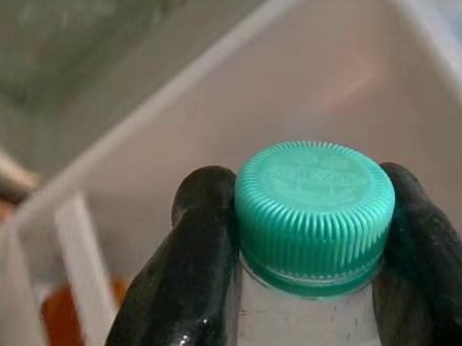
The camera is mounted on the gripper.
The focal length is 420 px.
Looking through the camera, the teal cap is about 7.4 centimetres away.
A gripper closing on the teal cap needs an opening of about 2.7 centimetres.
